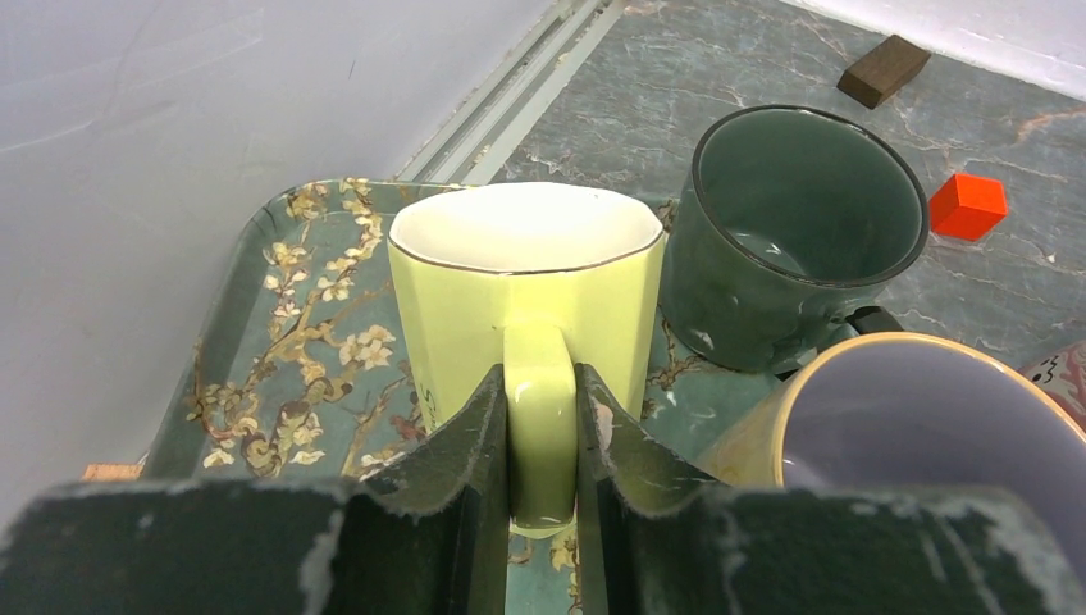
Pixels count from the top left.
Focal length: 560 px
- how long is the thing, the dark green mug at (801,212)
In centimeters, please.
= 11.3
- Hey, how wide's the dark green mug at (801,212) (centimeters)?
= 8.0
- In this picture, how far from the camera is the dark green mug at (801,212) (centimeters)?
= 26.5
- Between the cream mug at (529,300) and the flowered tray, what's closest to the camera?
= cream mug
